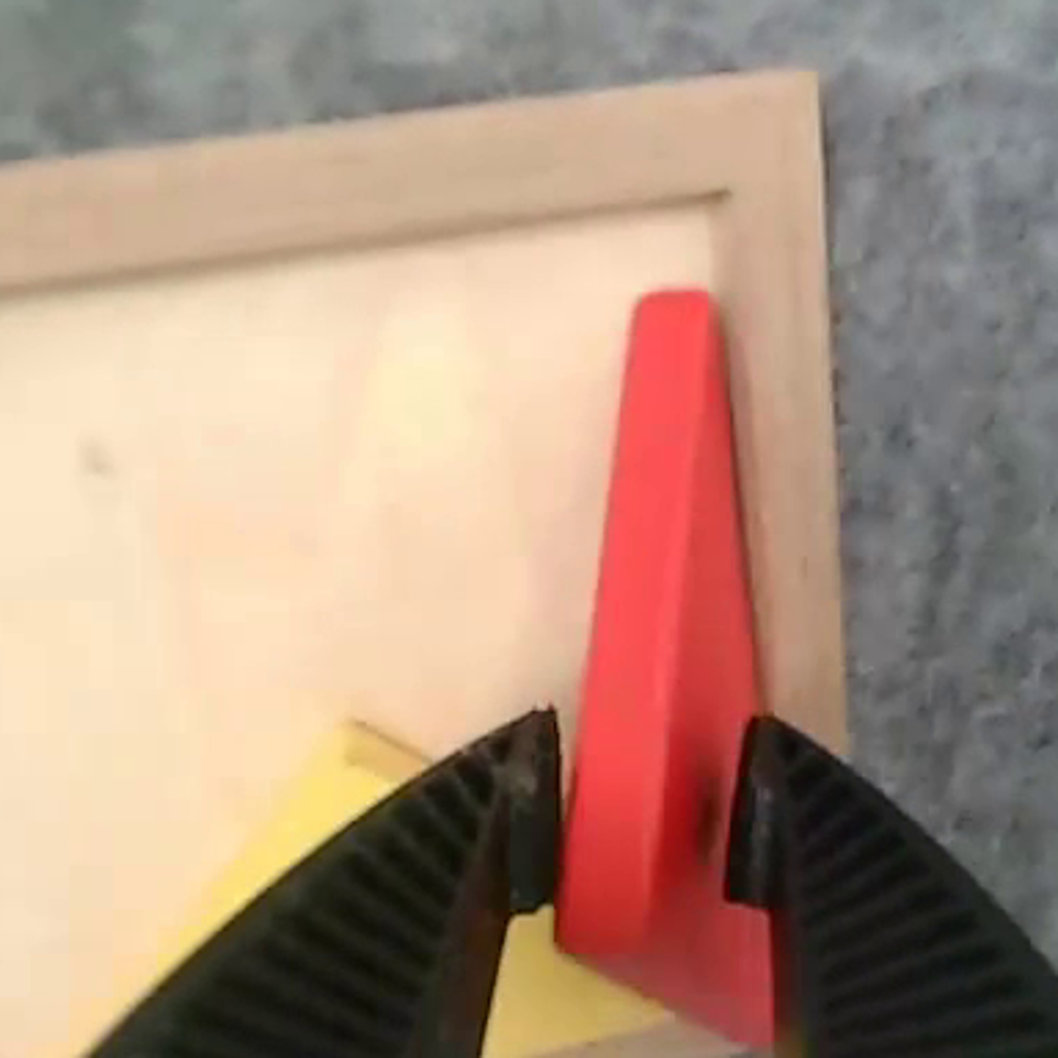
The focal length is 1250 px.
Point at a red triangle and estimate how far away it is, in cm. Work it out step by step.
Location: (670, 692)
Edge pixels: (638, 308), (666, 1004)
Apparent span = sqrt((666 - 638)^2 + (1004 - 308)^2) = 697 px
Real span ≈ 7.2 cm
Depth = focal length * real span / apparent span = 1250 * 7.2 / 697 = 12.9 cm
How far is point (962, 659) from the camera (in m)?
0.170
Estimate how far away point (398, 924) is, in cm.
9.6
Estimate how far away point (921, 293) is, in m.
0.151
